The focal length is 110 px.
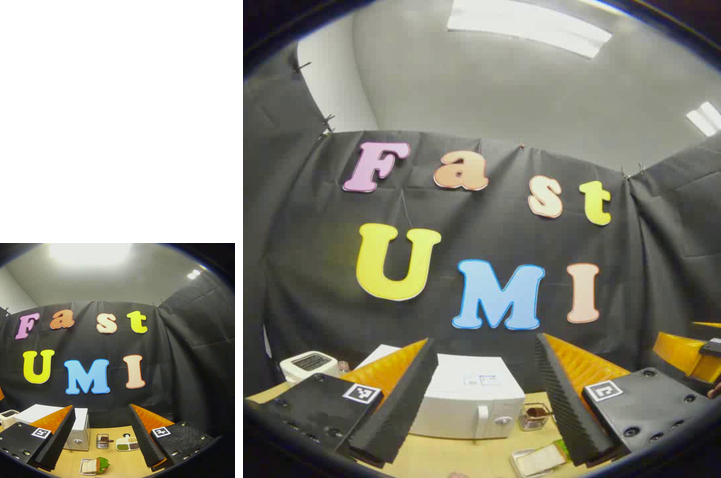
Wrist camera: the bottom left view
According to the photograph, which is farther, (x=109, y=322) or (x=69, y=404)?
(x=109, y=322)

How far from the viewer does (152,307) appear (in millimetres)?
1075

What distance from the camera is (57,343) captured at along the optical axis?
70.0cm

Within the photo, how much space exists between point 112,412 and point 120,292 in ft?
7.805

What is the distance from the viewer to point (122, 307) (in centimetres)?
95.9

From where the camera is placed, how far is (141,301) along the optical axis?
6.842 ft

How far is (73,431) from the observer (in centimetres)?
32.4

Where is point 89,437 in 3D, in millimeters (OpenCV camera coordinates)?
(-160, 598, 514)

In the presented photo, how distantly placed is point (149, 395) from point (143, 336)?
598 mm

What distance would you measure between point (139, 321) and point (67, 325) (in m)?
0.664

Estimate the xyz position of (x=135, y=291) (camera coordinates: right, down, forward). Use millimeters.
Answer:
(471, -1700, 1806)

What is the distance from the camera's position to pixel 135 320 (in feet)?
3.098

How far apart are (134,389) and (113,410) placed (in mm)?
246

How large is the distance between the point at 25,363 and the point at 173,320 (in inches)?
54.87

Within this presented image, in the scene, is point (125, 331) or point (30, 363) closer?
point (30, 363)

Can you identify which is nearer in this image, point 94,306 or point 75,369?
point 75,369

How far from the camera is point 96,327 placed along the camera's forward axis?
2.685 feet

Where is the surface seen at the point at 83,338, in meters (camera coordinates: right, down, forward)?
(-0.264, -0.195, 0.765)

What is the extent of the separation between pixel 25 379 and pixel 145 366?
3.281 feet

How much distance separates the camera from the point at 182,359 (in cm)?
77.3

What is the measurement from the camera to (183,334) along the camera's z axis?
74.1cm
